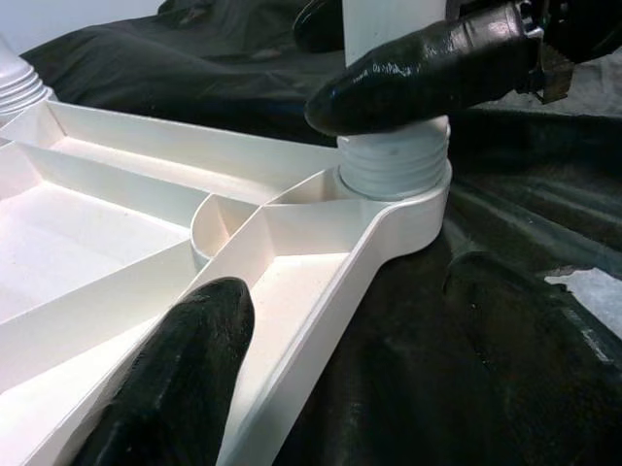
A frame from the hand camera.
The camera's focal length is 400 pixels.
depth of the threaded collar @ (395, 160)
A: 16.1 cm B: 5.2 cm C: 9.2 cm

A

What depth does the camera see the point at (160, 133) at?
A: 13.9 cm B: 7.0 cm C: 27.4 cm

C

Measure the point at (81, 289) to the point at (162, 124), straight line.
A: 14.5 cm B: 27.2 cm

A

